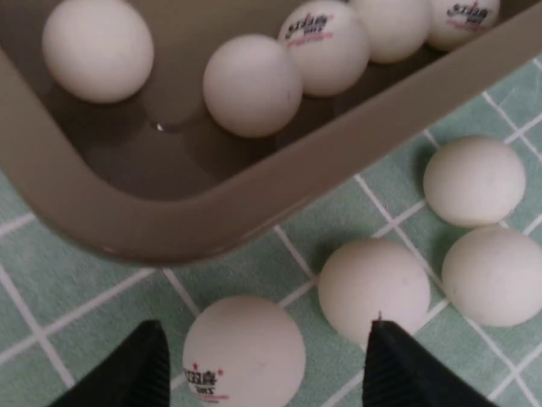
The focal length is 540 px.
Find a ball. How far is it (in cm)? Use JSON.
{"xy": [498, 273], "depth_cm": 20.8}
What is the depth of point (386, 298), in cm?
18.8
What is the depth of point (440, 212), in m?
0.236
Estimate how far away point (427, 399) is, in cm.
8.4
